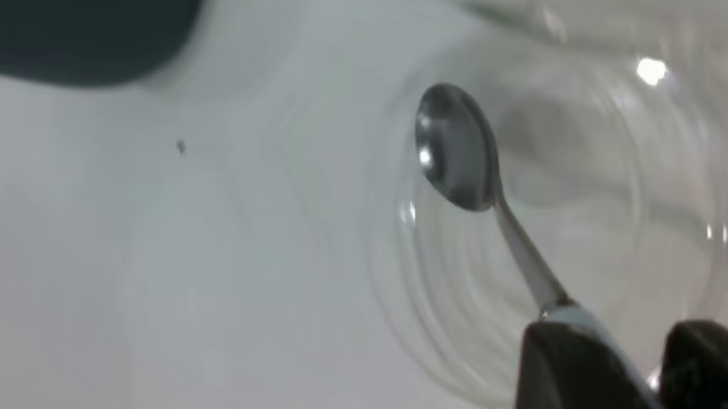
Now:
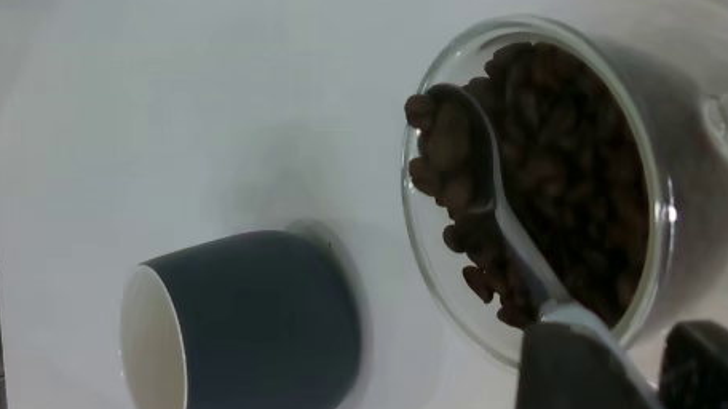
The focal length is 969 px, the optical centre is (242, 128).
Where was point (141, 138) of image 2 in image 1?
out of view
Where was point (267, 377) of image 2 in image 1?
[63, 0]
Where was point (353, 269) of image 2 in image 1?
out of view
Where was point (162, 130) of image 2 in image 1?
out of view
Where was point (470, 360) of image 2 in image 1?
[330, 35]
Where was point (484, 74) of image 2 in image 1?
out of view
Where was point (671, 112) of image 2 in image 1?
out of view
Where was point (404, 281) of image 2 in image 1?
out of view
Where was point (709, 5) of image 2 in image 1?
out of view
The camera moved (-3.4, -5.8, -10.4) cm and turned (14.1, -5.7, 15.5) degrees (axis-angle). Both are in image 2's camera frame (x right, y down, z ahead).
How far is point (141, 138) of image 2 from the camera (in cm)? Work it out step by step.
In image 1: out of view, so can't triangulate
Depth by eye ≈ 64.7 cm
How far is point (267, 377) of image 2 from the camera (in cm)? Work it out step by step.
In image 1: (63, 0)
Lens distortion: small
Without the rotation = (63, 0) rotated by (-14.1, 5.7, -15.5) degrees = (165, 276)
Disparity in x = 165 - 267 = -102 px
Pixels from centre = 165 - 242 = -77 px
Depth = (focal length × move right - pixels from centre × move ahead) / disparity = (969 × (-3.4) - (-77) × (-10.4)) / (-102) = (-3294.6 - 800.8) / (-102) = -4095.4 / (-102) = 40.2 cm
